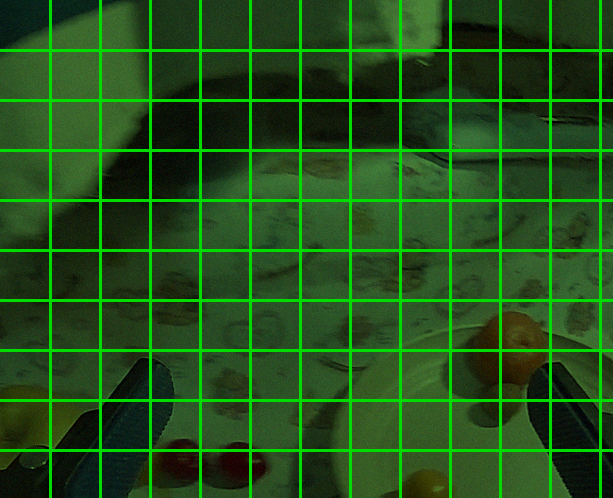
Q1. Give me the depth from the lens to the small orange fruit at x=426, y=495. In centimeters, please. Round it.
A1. 18 centimeters

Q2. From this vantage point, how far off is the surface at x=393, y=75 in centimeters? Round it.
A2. 33 centimeters

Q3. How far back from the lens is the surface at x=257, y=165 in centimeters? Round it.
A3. 24 centimeters

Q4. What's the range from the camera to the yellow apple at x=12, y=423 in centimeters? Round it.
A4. 17 centimeters

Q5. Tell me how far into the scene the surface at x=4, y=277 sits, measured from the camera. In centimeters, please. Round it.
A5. 21 centimeters

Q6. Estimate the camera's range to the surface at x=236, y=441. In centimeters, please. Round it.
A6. 23 centimeters

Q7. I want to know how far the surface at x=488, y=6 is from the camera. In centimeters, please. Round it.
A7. 24 centimeters

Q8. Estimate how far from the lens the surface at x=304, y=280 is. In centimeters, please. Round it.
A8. 25 centimeters

